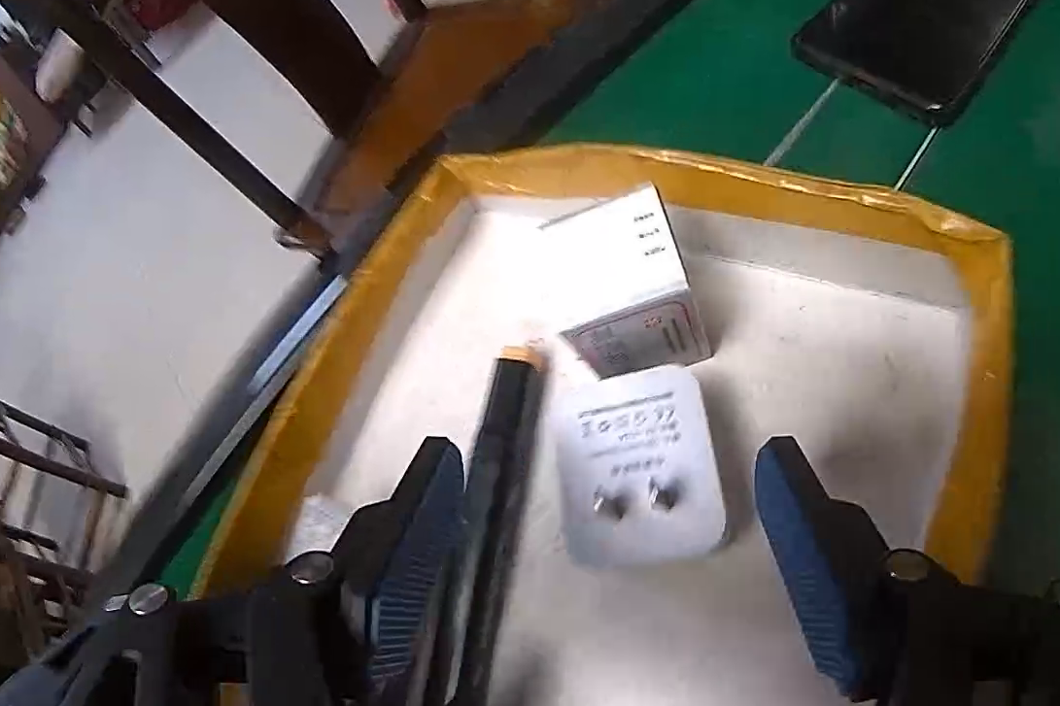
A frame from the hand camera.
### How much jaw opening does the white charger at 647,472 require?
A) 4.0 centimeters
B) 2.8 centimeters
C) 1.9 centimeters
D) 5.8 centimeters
A)

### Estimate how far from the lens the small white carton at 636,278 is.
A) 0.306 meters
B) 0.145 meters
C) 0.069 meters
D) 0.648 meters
B)

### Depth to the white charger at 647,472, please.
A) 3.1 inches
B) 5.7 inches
B)

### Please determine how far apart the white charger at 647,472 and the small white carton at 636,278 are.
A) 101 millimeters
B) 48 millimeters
B)

